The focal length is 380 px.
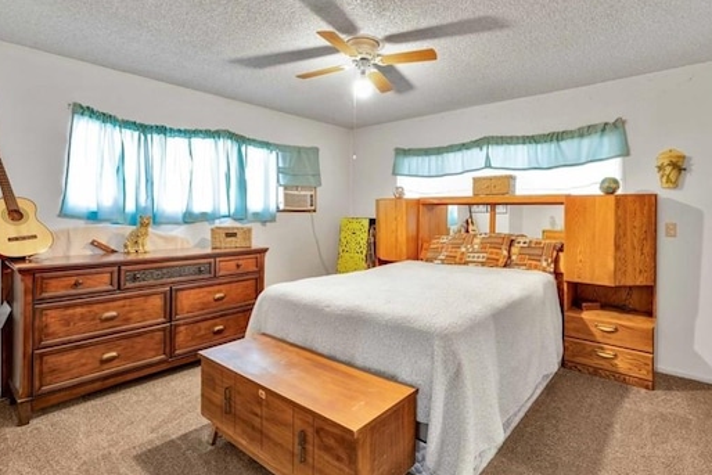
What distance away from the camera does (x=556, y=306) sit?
301cm

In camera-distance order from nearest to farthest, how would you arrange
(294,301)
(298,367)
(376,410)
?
(376,410)
(298,367)
(294,301)

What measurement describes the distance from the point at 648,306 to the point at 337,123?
4006 millimetres

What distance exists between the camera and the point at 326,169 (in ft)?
16.8

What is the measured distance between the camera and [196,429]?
2.47 metres

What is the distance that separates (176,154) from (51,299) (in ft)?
5.43

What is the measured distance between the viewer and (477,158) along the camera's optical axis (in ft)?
13.4

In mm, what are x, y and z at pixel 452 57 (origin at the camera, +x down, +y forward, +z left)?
(-1370, 2787, -740)

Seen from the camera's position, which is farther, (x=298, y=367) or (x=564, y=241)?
(x=564, y=241)

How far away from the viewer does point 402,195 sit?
4401 millimetres

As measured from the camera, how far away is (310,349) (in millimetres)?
2279

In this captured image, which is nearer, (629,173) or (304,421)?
(304,421)

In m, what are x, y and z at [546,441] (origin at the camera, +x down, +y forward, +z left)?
(1.17, 2.17, -1.10)

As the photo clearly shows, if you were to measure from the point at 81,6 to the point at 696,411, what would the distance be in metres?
4.59

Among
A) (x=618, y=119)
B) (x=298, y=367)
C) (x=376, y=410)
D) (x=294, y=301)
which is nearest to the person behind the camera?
(x=376, y=410)

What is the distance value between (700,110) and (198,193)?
4.46 m

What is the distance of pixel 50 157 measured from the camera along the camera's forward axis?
313cm

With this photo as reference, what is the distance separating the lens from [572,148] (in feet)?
11.2

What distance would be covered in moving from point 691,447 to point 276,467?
7.36ft

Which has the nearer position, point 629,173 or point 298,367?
point 298,367

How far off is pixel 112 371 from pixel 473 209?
3410mm

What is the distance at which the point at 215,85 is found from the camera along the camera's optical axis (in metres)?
3.65

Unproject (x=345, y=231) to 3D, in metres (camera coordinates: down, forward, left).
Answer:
(-0.08, 5.09, 0.11)
